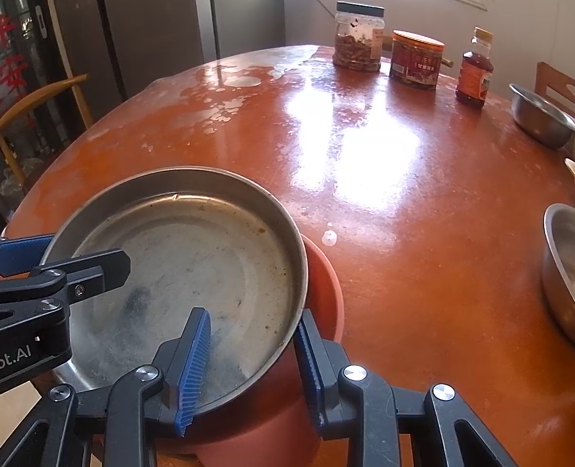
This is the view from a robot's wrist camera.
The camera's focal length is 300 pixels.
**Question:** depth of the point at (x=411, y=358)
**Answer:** around 148 mm

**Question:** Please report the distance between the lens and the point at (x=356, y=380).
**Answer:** around 75 mm

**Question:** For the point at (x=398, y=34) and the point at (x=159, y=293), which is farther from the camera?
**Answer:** the point at (x=398, y=34)

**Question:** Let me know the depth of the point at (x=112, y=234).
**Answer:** around 156 mm

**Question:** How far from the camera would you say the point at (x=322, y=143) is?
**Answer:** around 296 mm

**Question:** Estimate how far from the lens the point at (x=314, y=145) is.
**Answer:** around 293 mm

